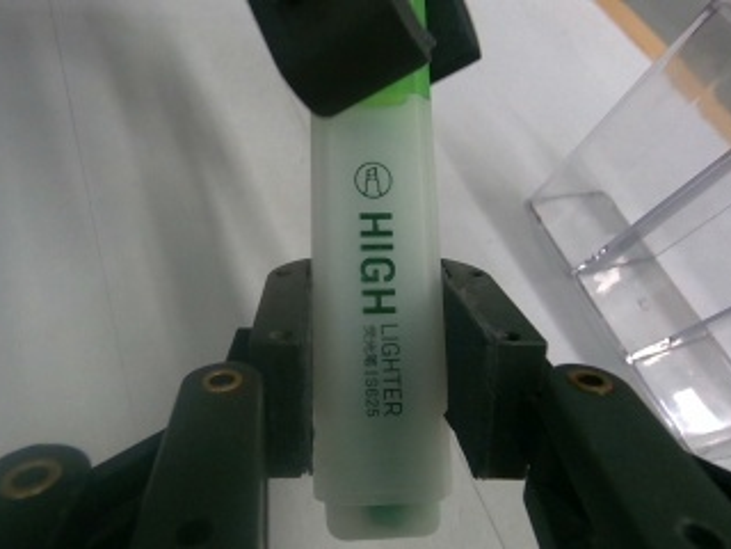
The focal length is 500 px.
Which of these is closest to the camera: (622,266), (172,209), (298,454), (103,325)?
(298,454)

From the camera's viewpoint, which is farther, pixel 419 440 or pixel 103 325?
pixel 103 325

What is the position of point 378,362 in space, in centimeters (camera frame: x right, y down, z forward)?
(0.2, 1.4, 7.9)

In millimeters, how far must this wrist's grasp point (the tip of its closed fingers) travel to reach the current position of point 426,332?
33

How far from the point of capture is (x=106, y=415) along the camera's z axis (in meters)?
0.132

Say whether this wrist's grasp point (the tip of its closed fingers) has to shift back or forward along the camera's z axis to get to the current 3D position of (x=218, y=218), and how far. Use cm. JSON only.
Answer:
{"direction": "forward", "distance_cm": 6.5}

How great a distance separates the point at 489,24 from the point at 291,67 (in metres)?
0.309

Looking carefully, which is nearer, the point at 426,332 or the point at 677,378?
the point at 426,332

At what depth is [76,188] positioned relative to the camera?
0.539 feet

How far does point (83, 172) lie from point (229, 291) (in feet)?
0.224

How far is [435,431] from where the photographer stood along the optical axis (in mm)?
80

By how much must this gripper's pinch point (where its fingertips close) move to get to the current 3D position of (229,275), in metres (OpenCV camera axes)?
(-0.047, -0.006, 0.055)

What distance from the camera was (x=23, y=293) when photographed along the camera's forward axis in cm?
14.0

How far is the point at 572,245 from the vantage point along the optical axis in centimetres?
22.6

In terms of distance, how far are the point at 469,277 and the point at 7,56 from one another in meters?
0.202

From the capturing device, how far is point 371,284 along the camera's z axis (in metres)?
0.080

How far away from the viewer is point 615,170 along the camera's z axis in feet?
0.661

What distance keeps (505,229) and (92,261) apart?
0.169 m

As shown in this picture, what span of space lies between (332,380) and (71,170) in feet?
0.466

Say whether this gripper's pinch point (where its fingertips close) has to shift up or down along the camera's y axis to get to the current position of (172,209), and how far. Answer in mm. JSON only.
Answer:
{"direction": "up", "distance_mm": 30}

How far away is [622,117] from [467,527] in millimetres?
159

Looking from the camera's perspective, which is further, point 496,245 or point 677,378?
point 496,245

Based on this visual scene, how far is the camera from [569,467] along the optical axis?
6.0 centimetres

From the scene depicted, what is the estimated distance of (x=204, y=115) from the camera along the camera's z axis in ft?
0.663

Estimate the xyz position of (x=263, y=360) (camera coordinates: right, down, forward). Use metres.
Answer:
(-0.014, 0.012, 0.067)

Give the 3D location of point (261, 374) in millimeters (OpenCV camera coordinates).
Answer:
(-14, 14, 67)

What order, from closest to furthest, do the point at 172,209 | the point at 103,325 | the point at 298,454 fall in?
1. the point at 298,454
2. the point at 103,325
3. the point at 172,209
